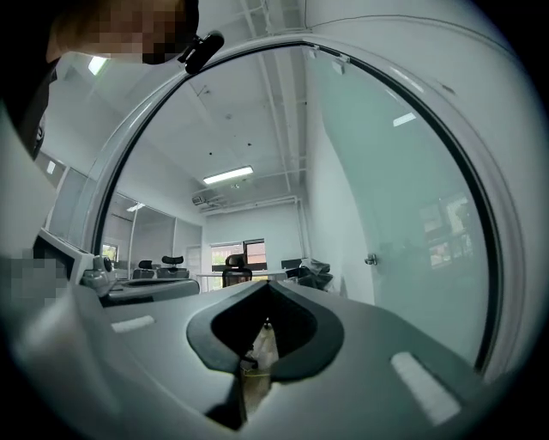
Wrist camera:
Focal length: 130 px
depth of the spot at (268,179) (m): 4.59
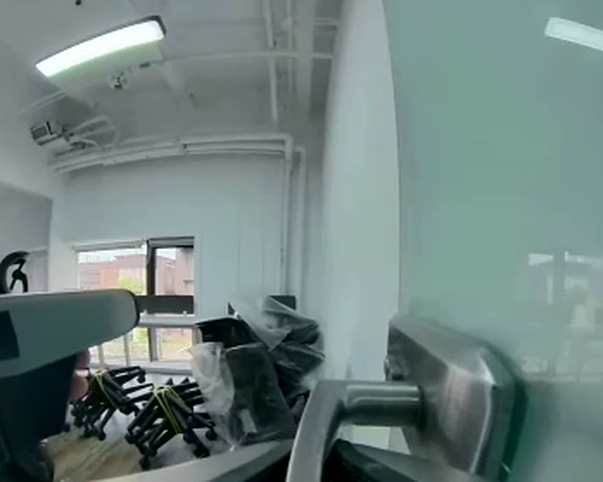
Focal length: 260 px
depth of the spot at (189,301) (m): 3.25
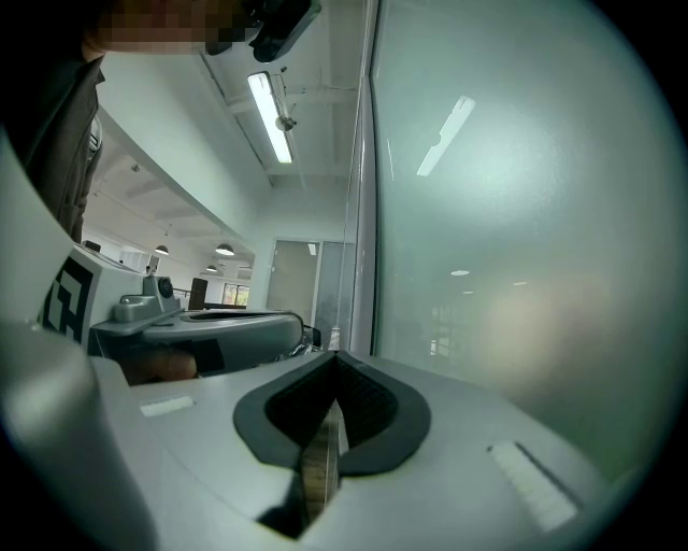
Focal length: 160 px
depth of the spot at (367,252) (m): 0.30
